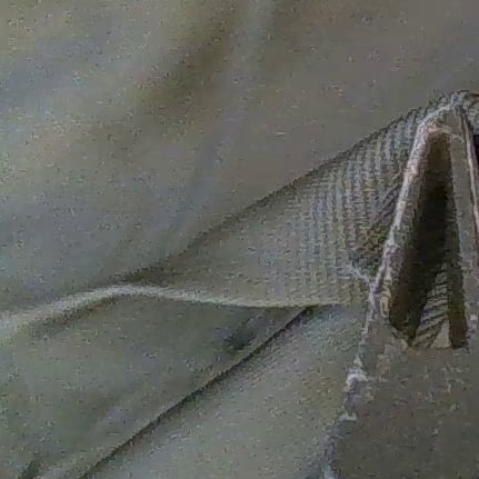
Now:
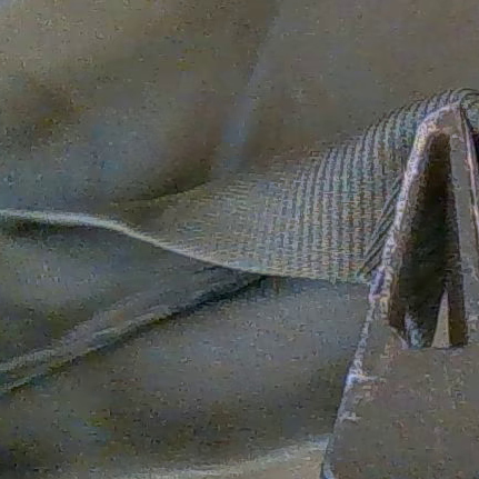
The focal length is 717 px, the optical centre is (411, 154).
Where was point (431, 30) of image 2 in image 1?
out of view
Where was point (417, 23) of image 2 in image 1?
out of view
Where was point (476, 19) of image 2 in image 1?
out of view
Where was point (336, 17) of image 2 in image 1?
out of view
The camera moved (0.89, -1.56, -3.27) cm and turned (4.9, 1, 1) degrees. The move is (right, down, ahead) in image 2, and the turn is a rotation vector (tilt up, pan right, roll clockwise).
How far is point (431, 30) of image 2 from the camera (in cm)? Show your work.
In image 1: out of view, so can't triangulate
Estimated depth: about 20.2 cm
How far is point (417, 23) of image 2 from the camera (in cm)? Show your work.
In image 1: out of view, so can't triangulate
Estimated depth: about 20.2 cm
